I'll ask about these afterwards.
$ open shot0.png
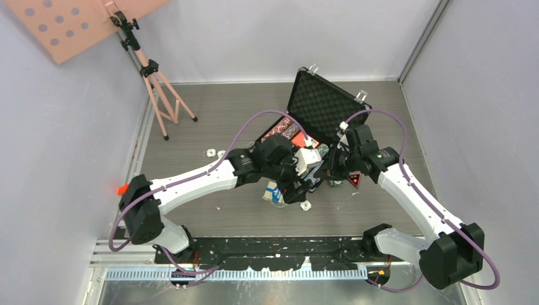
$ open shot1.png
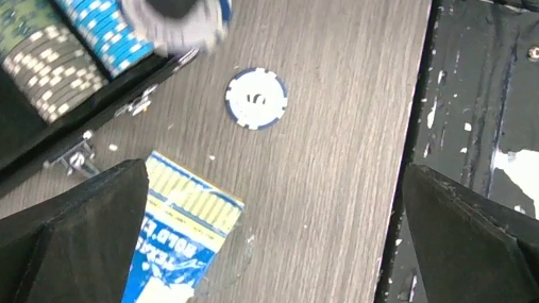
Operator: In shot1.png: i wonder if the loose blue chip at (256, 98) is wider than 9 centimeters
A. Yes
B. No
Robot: B
